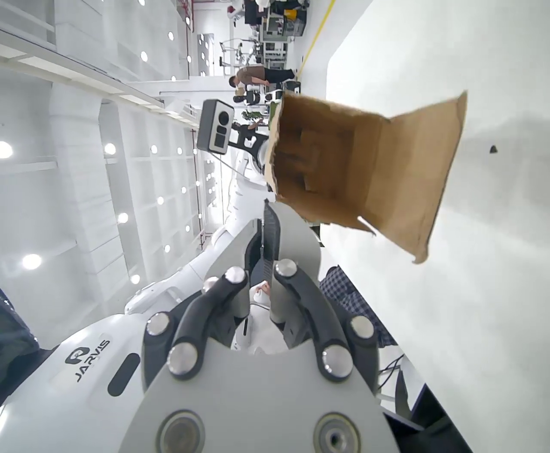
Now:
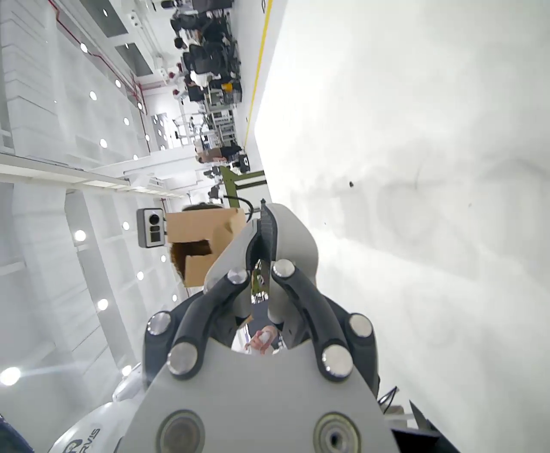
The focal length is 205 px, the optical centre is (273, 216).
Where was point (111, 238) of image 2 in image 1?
[139, 158]
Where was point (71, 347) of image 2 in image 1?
[90, 248]
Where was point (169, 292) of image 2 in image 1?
[183, 221]
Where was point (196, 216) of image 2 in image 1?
moved
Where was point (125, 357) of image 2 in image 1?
[136, 267]
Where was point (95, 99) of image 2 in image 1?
[143, 5]
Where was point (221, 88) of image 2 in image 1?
[284, 13]
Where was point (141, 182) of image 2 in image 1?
[175, 107]
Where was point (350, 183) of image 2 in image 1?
[490, 148]
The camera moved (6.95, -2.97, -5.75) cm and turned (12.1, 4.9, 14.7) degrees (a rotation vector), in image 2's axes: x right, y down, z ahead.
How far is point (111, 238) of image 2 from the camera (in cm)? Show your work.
In image 1: (139, 158)
Lens distortion: too large to triangulate
Estimated depth ≈ 444.4 cm
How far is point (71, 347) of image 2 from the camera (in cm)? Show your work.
In image 1: (90, 248)
Lens distortion: too large to triangulate
Estimated depth ≈ 303.5 cm
